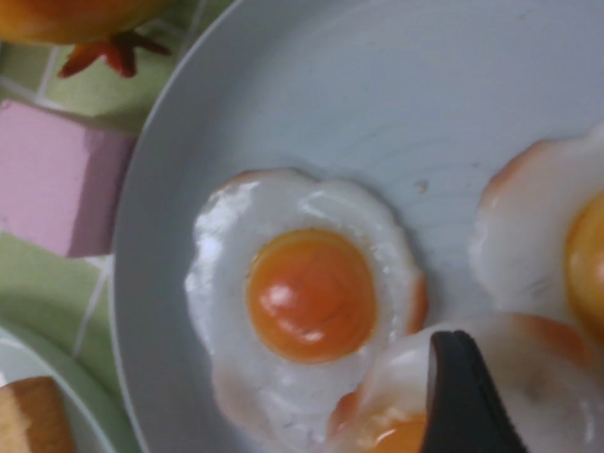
which nearer pixel (603, 127) or pixel (340, 237) - pixel (603, 127)
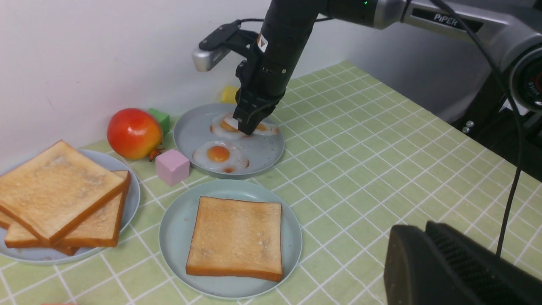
which nearer pixel (72, 283) or pixel (396, 204) - pixel (72, 283)
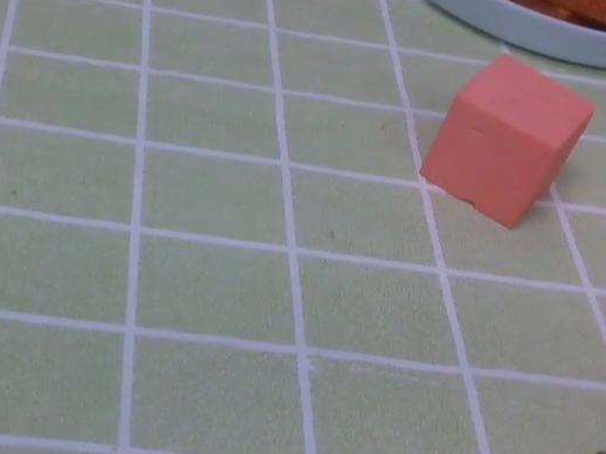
which nearer pixel (493, 361) or pixel (238, 82) - pixel (493, 361)
